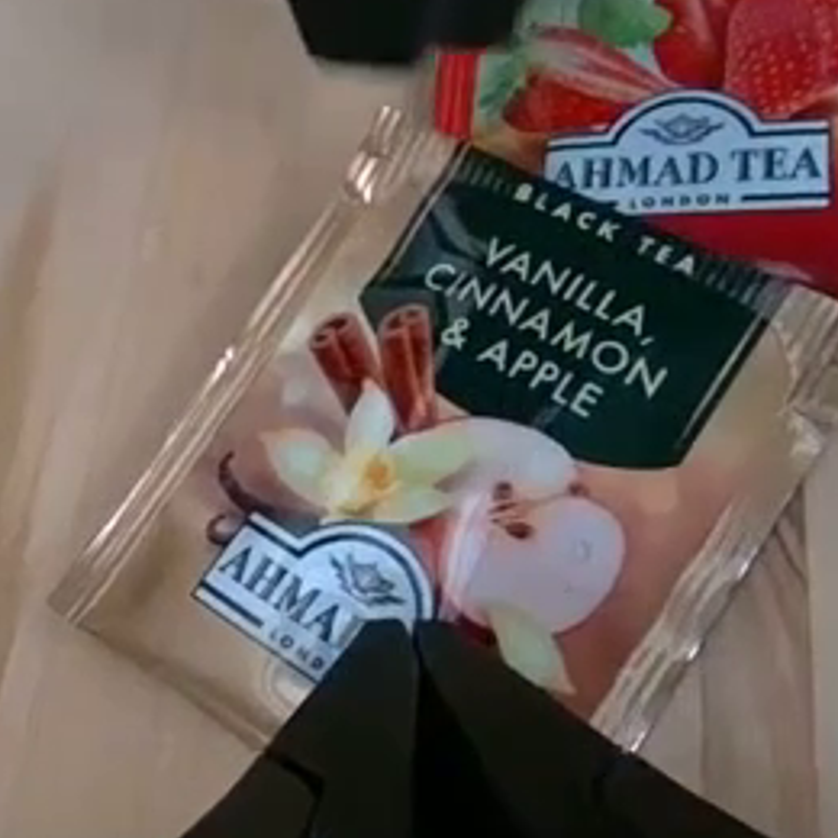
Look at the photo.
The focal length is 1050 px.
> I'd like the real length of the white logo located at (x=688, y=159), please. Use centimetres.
Roughly 2.7 cm at its longest.
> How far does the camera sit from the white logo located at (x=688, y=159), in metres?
Estimated at 0.106 m.
